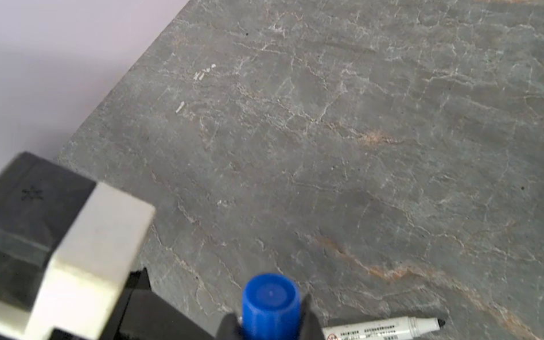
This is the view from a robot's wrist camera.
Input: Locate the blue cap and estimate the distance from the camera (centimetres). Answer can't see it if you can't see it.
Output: 269,309, 8.7 centimeters
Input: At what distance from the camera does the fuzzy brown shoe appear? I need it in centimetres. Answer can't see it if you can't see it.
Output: can't see it
